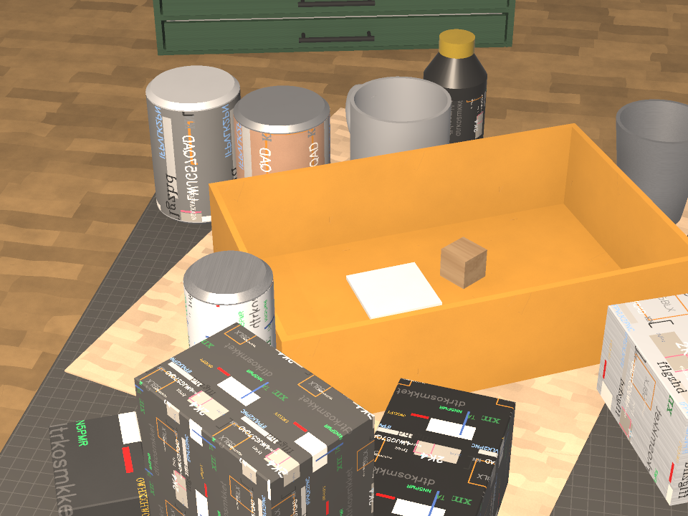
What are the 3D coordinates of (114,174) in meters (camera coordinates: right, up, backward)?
(-0.420, 0.153, -2.353)

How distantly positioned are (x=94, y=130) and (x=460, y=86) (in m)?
1.54

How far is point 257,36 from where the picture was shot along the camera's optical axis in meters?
2.74

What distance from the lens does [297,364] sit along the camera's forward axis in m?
0.63

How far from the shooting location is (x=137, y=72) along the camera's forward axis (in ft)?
8.86

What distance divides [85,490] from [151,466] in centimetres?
11.4

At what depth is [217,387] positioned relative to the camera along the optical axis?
614 millimetres

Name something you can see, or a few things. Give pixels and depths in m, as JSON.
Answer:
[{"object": "tile", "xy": [393, 290], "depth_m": 0.961}, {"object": "box", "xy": [99, 467], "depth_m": 0.760}]

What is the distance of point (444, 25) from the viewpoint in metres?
2.75

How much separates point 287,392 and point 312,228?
0.40 meters

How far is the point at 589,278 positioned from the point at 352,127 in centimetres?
26.6

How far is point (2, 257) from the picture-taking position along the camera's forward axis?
6.994 feet

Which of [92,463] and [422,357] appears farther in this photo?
[422,357]

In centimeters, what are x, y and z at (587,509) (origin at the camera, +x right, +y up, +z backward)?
(14.8, -15.3, -78.5)

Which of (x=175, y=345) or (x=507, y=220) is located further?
(x=507, y=220)

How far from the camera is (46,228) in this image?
2.20 m

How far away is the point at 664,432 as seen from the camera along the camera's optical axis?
2.549ft

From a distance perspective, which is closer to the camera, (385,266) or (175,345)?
(175,345)
